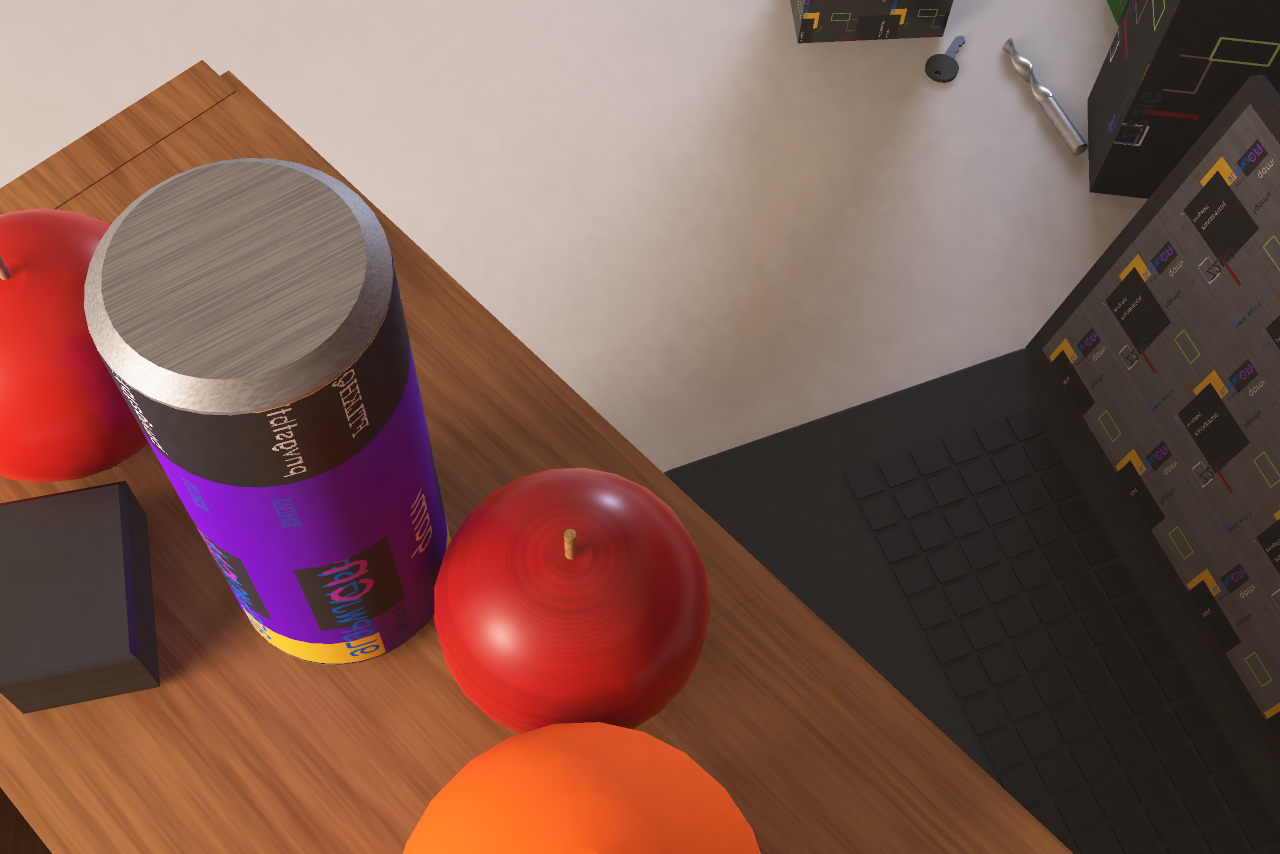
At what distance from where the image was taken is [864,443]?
0.791 metres

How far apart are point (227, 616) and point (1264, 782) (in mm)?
537

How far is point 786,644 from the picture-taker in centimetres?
37.0

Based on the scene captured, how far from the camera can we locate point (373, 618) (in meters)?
0.341

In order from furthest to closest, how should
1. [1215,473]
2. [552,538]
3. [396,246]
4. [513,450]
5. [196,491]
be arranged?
[1215,473] > [396,246] > [513,450] > [552,538] > [196,491]

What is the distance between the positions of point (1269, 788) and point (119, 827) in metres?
0.559

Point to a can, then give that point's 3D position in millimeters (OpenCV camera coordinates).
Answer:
(279, 397), at (-60, -5, 250)

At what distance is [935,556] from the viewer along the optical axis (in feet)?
2.494

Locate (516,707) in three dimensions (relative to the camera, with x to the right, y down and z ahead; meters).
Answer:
(-0.026, 0.060, 0.321)

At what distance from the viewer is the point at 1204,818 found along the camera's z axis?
70.1 centimetres

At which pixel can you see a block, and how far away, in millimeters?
(75,598), 347 millimeters

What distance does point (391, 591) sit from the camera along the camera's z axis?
335mm

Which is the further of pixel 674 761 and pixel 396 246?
pixel 396 246

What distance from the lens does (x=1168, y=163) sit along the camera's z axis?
856 millimetres

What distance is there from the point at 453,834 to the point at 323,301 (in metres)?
0.104

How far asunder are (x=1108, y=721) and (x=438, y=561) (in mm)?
471

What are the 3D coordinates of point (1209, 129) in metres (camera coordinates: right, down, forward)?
(0.259, -0.136, 0.686)

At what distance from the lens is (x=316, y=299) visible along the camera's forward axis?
10.07 inches

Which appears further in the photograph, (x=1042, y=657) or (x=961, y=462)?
(x=961, y=462)
